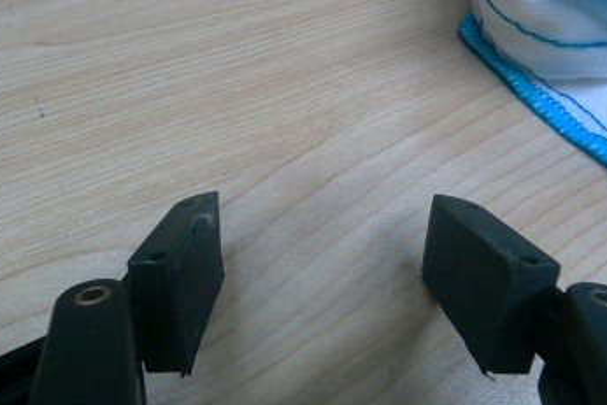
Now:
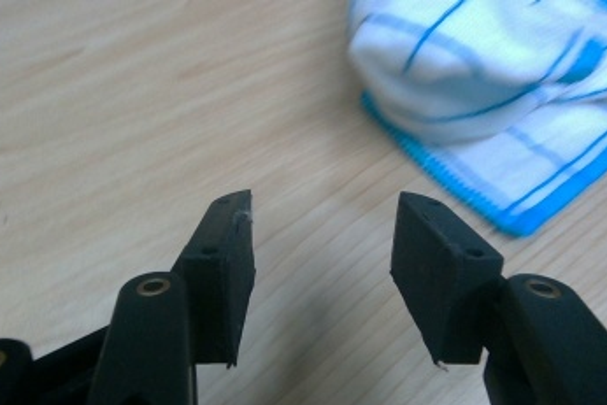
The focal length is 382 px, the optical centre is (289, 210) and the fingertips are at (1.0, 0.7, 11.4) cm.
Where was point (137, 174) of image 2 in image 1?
[197, 82]
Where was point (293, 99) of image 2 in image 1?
[381, 22]
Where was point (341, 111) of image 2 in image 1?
[436, 40]
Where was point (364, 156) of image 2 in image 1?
[464, 89]
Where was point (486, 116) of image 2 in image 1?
out of view
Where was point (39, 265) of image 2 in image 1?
[78, 167]
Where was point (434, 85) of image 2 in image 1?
[573, 1]
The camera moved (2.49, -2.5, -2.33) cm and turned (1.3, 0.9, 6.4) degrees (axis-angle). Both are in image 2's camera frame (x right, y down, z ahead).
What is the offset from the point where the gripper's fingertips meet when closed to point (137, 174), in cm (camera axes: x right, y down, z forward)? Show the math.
In image 1: (197, 82)
Lens distortion: small
With the camera's turn undone = (197, 82) rotated by (-1.3, -0.9, -6.4) degrees = (178, 102)
Disparity in y = 102 - 174 = -72 px
Pixels from centre = 102 - 210 = -108 px
Depth = (focal length * move down - pixels from centre * move ahead) / disparity = (382 * (-2.5) - (-108) * (-2.33)) / (-72) = (-955 - 251.64) / (-72) = -1206.64 / (-72) = 16.8 cm
Right of the camera = (x - centre x) * depth / focal length = (137 - 289) * 16.8 / 382 = -6.7 cm
Down from the camera = (y - centre y) * depth / focal length = (174 - 210) * 16.8 / 382 = -1.6 cm
Offset = (right, down, depth) - fingertips = (-6.7, -1.6, 16.8) - (1.0, 0.7, 11.4) = (-7.7, -2.3, 5.4) cm
Would closing now pinch that exact spot? no
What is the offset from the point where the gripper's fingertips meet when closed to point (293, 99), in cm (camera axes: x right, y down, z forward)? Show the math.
In image 1: (381, 22)
Lens distortion: small
With the camera's turn undone = (381, 22) rotated by (-1.3, -0.9, -6.4) degrees = (353, 25)
Disparity in y = 25 - 99 = -74 px
Pixels from centre = 25 - 210 = -185 px
Depth = (focal length * move down - pixels from centre * move ahead) / disparity = (382 * (-2.5) - (-185) * (-2.33)) / (-74) = (-955 - 431.05) / (-74) = -1386.05 / (-74) = 18.7 cm
Right of the camera = (x - centre x) * depth / focal length = (293 - 289) * 18.7 / 382 = 0.2 cm
Down from the camera = (y - centre y) * depth / focal length = (99 - 210) * 18.7 / 382 = -5.4 cm
Offset = (right, down, depth) - fingertips = (0.2, -5.4, 18.7) - (1.0, 0.7, 11.4) = (-0.8, -6.1, 7.3) cm
Would closing now pinch that exact spot? no
